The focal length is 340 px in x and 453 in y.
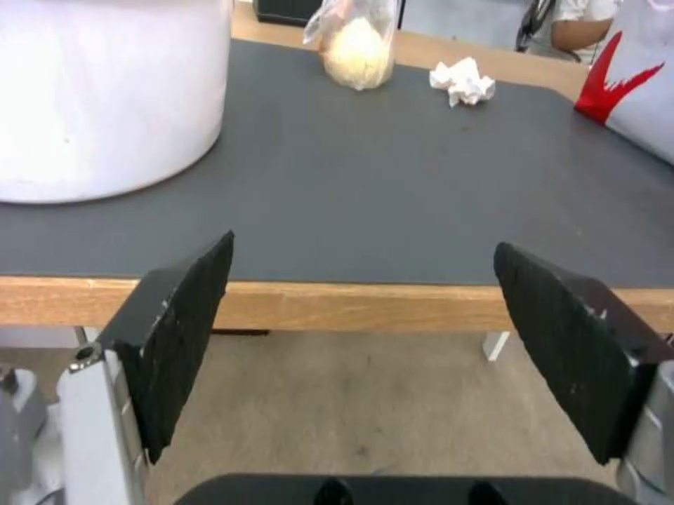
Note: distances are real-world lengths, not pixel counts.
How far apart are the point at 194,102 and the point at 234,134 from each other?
0.075m

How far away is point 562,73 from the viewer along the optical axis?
70.9 cm

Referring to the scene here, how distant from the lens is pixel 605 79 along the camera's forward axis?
0.456 meters

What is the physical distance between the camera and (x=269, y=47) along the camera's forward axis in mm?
477

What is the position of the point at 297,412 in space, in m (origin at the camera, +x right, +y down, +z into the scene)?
(-0.112, 0.344, 0.988)

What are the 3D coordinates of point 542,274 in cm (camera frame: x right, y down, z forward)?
(5.9, 0.4, 9.6)

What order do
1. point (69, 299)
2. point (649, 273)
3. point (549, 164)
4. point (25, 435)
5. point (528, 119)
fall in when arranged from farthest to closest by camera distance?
1. point (528, 119)
2. point (549, 164)
3. point (649, 273)
4. point (69, 299)
5. point (25, 435)

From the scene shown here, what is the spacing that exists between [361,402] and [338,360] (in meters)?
0.137

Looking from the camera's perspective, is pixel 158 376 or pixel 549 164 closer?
pixel 158 376

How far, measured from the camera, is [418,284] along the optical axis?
0.648 feet

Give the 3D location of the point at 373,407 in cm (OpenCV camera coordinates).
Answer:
(11.4, 34.7, 102.9)

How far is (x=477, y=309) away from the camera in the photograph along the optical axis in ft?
0.669

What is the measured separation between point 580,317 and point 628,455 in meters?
0.024

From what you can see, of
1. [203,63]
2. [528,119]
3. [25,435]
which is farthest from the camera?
[528,119]

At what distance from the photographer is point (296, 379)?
1.057 meters

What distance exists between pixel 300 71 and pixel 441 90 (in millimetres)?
191

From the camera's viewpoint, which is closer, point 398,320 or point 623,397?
point 623,397

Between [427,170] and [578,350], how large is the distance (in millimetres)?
222

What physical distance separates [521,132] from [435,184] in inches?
7.69

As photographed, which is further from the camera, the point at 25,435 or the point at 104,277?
the point at 104,277

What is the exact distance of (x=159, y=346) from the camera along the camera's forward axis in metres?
0.082

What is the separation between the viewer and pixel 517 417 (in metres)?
1.075

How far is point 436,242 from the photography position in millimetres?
226
